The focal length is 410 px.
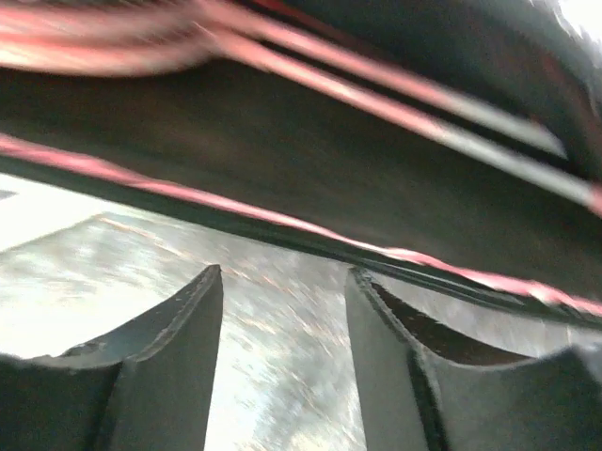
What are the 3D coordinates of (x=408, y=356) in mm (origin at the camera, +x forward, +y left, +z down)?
(70, -19, 23)

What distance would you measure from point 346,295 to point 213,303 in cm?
4.7

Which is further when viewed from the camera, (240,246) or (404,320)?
(240,246)

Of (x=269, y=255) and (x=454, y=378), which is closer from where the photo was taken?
(x=454, y=378)

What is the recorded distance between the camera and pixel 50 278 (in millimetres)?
235

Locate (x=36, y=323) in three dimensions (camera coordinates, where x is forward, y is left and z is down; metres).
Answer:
(0.226, 0.152, 0.056)

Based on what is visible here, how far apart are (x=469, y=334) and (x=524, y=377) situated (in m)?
0.226

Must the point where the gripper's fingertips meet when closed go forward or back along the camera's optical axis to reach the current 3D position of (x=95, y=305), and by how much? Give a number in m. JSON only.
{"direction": "forward", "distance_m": 0.083}

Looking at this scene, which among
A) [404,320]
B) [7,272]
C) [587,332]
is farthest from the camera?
[587,332]

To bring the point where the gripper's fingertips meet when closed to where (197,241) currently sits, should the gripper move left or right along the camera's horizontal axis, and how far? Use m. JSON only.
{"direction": "left", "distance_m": 0.058}

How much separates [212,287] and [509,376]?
0.293ft

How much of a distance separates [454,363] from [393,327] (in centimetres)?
2.7

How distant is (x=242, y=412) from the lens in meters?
0.222

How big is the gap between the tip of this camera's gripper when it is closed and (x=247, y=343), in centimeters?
10.2

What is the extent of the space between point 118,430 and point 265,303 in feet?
0.604

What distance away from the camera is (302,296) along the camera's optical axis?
24.5cm

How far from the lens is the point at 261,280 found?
0.246m

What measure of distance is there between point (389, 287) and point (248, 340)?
91 millimetres

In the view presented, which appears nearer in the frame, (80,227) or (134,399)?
(134,399)

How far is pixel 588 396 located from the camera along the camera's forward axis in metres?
0.034

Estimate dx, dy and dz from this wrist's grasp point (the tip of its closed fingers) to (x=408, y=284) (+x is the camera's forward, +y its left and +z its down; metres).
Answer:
(0.103, -0.072, 0.019)

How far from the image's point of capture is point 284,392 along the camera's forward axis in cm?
22.8

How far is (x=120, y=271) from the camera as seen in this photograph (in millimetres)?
240

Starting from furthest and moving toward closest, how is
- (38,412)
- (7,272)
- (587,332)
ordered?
1. (587,332)
2. (7,272)
3. (38,412)

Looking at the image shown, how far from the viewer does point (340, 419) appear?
0.226 m

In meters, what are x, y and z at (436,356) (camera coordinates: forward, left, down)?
(0.068, -0.023, 0.022)

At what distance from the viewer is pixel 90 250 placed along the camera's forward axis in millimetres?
242
